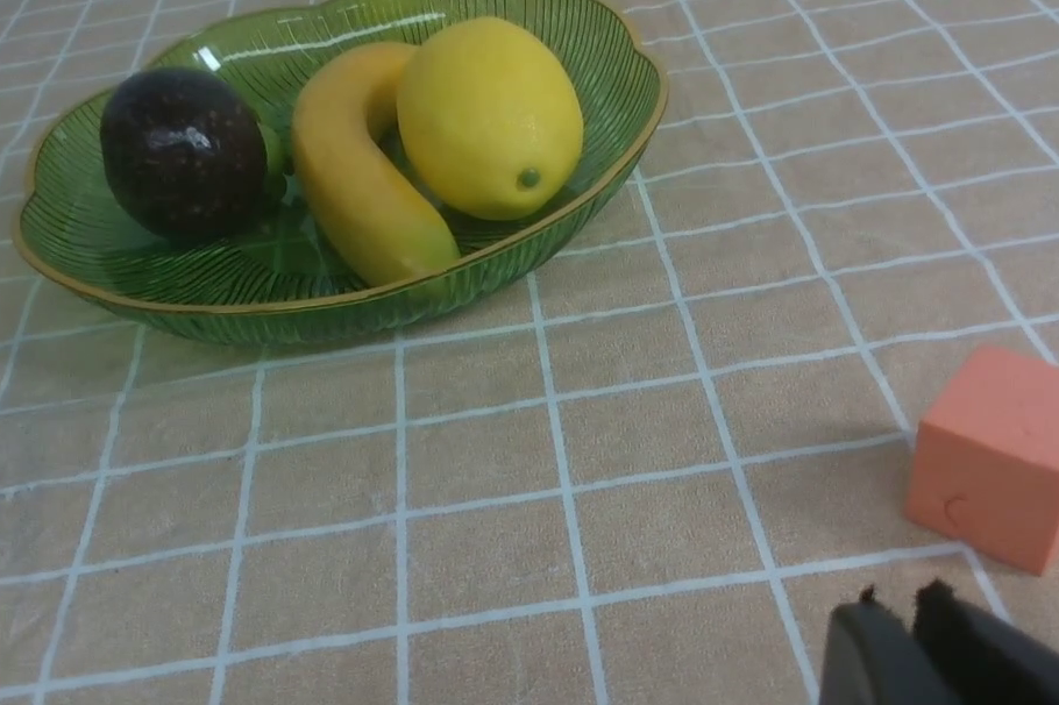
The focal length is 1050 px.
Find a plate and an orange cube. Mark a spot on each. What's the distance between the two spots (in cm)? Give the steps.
Plate: at (70, 269), depth ~ 38.6 cm
Orange cube: at (1013, 453), depth ~ 23.9 cm
Gap across the image ~ 27.8 cm
Depth gap = 38.6 - 23.9 = 14.7 cm
Straight-line distance = sqrt(gap across the image**2 + depth gap**2) = sqrt(27.8**2 + 14.7**2) = 31.4 cm
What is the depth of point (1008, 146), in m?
0.390
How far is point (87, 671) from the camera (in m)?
0.283
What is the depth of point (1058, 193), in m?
0.363
